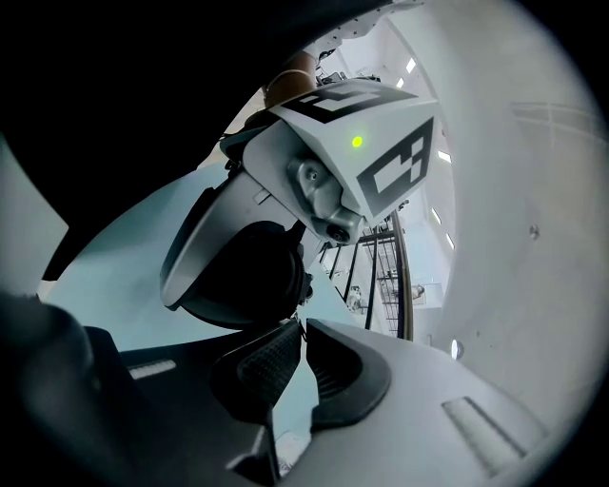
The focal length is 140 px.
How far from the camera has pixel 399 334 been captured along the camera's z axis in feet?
1.900

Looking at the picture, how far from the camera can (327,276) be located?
0.511 metres

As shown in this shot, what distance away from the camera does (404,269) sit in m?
0.834

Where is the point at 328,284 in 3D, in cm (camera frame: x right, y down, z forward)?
(8.8, 13.5, 50.6)

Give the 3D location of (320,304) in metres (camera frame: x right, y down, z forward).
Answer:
(0.051, 0.185, 0.444)

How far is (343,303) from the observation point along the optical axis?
582 mm

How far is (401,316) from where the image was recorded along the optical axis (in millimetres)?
642

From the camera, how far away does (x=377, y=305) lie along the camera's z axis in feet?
14.850

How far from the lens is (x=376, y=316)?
15.601 ft

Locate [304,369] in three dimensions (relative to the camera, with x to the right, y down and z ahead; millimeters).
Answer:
(2, 344, 336)

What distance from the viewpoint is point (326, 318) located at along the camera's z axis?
46.5 cm

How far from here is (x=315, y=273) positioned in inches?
17.84
